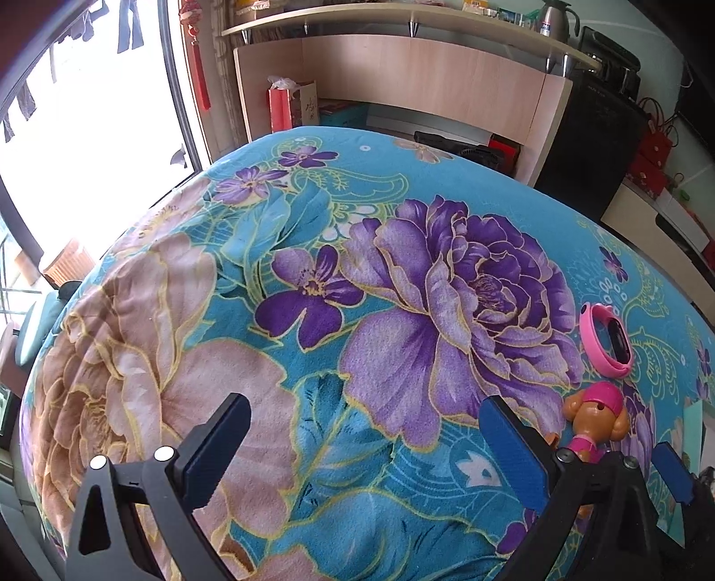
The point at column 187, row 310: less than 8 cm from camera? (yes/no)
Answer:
No.
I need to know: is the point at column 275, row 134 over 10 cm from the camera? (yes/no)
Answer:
Yes.
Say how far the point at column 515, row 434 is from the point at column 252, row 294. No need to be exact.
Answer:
16 cm.
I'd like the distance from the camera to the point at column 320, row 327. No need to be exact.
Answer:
16 cm.
